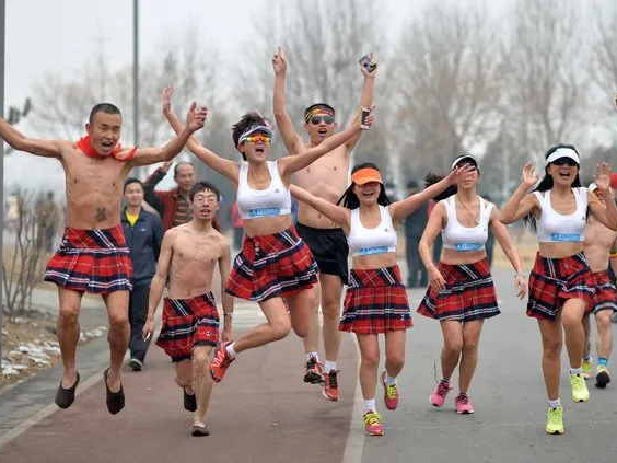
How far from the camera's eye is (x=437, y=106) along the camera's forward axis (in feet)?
198

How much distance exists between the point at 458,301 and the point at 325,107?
2077mm

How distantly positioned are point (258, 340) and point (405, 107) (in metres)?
52.4

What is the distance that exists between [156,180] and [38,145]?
5154 millimetres

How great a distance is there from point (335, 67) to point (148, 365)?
43.5m

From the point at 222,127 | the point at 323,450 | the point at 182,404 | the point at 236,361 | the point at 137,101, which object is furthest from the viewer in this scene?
the point at 222,127

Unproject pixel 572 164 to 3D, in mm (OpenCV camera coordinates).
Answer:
(1990, -503, 9712)

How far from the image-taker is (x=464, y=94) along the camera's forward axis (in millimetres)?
59691

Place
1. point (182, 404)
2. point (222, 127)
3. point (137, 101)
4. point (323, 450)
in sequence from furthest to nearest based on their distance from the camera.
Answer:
point (222, 127)
point (137, 101)
point (182, 404)
point (323, 450)

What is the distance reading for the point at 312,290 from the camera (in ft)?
34.8

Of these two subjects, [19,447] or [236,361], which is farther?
[236,361]

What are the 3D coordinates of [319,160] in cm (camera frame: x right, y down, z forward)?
(10, -61, 1103)

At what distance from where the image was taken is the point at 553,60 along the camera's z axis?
56.4m

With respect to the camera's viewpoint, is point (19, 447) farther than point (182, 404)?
No

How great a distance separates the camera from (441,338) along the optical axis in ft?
52.4

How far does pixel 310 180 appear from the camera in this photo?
35.9 feet

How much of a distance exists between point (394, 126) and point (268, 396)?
58.3 meters

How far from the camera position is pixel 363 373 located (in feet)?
31.5

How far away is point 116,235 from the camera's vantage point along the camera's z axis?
367 inches

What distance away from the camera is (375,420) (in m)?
9.32

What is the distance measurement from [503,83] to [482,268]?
49.0m

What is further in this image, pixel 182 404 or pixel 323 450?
pixel 182 404

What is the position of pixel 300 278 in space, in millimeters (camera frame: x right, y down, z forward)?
(-63, 361, 9906)
